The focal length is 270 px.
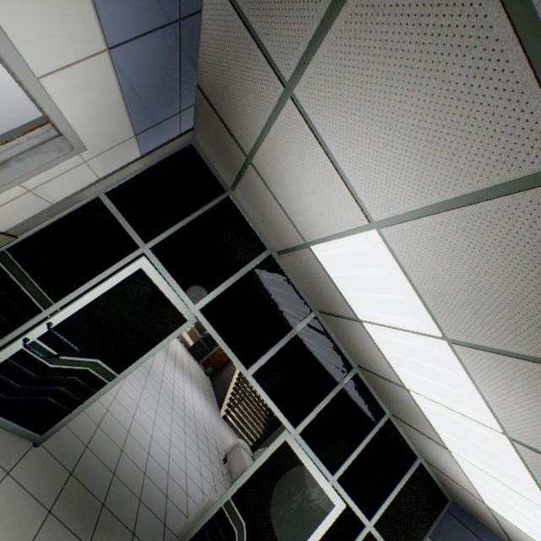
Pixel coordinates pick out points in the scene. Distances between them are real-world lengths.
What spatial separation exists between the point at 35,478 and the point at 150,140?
3411 mm

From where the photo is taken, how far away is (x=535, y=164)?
3.13 ft

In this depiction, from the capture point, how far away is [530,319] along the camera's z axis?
1343 millimetres

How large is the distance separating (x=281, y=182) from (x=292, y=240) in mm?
756

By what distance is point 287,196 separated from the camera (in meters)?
2.44

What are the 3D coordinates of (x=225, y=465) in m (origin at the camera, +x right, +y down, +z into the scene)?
(-1.23, 5.30, 7.36)

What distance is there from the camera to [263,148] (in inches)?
89.0

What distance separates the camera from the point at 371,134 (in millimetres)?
1388

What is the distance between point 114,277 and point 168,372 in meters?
7.29

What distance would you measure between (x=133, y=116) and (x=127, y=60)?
58cm

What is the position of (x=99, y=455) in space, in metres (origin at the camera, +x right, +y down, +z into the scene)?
(-2.17, 2.34, 3.43)

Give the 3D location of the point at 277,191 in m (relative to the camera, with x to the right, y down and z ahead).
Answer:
(0.07, -0.74, 2.53)

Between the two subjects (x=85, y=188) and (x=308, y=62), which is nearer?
(x=308, y=62)

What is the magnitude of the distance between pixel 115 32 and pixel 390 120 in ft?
5.28

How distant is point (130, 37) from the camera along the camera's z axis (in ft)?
5.34

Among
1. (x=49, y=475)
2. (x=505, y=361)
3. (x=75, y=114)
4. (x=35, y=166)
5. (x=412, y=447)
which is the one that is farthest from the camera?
(x=412, y=447)

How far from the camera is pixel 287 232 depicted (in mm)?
2932

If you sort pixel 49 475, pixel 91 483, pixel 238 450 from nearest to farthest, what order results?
pixel 49 475 → pixel 91 483 → pixel 238 450

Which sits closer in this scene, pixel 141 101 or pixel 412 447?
pixel 141 101

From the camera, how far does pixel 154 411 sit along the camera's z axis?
5.80 metres

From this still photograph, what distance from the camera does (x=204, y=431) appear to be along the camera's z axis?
781 centimetres

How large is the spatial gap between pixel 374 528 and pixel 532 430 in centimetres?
343

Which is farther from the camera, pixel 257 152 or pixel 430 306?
pixel 257 152
